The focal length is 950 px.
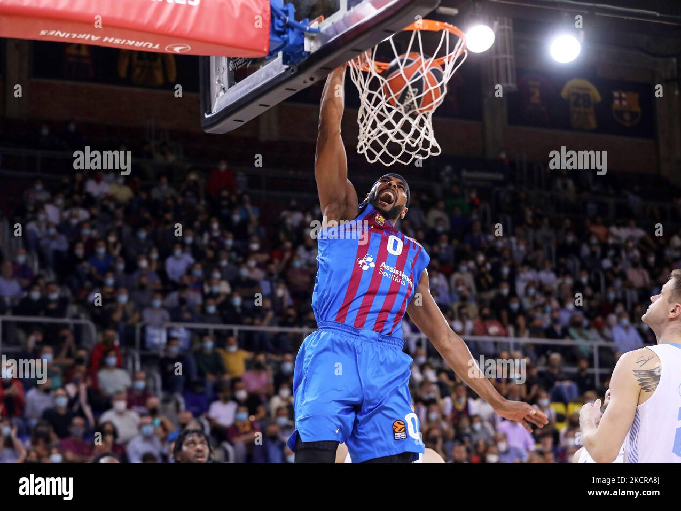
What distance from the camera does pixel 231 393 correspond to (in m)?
11.4

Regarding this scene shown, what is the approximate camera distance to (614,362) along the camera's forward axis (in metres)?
14.4

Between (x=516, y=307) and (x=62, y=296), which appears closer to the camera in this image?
(x=62, y=296)

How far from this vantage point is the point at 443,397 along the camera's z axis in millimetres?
12017

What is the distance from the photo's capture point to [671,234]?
18.9 m

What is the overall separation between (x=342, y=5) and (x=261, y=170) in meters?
12.5

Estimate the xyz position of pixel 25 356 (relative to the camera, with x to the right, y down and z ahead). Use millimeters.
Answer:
(-3632, 1162, 10909)

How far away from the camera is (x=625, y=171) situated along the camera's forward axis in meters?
21.5

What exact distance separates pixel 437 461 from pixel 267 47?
278 cm

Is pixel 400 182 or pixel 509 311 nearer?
pixel 400 182

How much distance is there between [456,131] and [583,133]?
10.5ft

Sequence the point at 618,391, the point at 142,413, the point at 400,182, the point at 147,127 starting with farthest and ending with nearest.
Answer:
the point at 147,127 > the point at 142,413 > the point at 400,182 > the point at 618,391

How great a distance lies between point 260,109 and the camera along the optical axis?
5.14m

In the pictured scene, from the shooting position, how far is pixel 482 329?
46.1 ft

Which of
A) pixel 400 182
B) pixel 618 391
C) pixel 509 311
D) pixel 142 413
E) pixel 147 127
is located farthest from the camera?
pixel 147 127

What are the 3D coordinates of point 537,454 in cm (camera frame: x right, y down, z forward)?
(232, 235, 1115)

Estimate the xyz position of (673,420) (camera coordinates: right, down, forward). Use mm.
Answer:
(1358, 673, 3861)

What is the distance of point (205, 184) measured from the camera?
15841 mm

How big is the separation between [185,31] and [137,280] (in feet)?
27.2

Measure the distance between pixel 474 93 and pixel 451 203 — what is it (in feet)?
13.9

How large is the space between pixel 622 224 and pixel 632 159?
3.93m

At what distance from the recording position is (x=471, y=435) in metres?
11.6

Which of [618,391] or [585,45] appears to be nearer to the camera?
[618,391]
